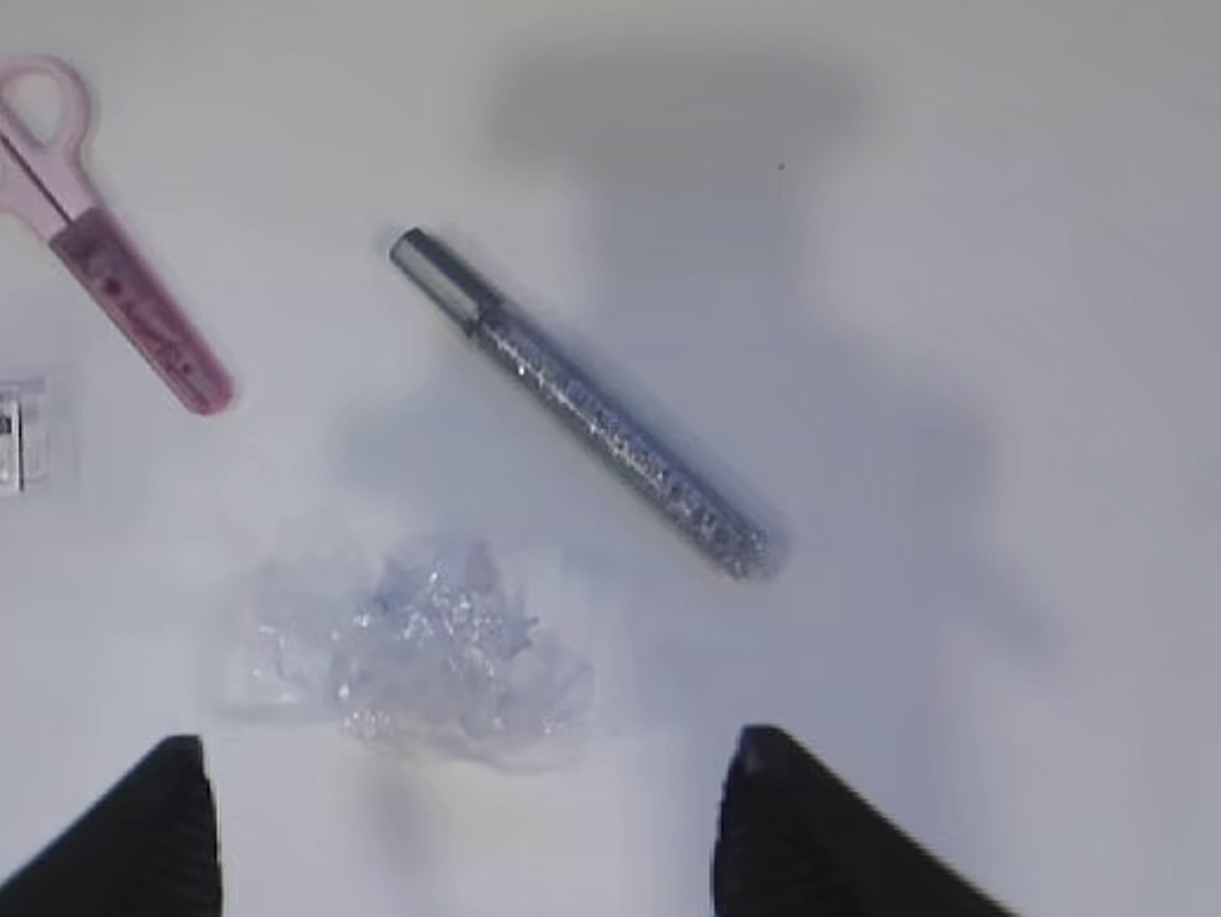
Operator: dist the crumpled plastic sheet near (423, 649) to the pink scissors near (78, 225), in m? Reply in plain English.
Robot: Straight line: 0.155m.
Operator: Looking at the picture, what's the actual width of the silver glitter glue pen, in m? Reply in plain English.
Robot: Probably around 0.015m.
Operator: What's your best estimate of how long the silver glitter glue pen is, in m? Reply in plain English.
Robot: Somewhere around 0.132m.
